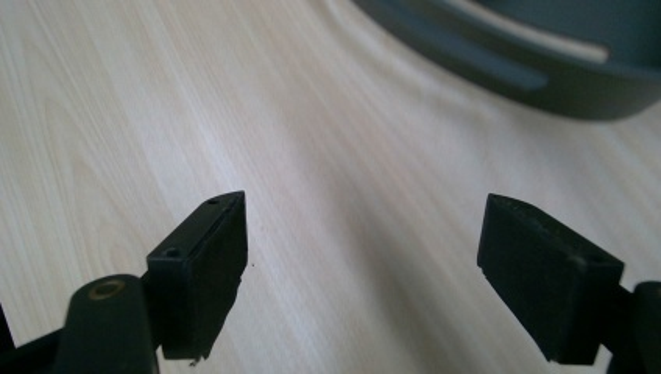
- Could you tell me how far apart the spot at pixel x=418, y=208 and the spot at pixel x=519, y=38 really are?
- 8.9 cm
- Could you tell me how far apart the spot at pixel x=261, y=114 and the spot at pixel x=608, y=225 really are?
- 16.0 cm
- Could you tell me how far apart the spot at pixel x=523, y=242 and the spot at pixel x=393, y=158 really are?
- 9.0 cm
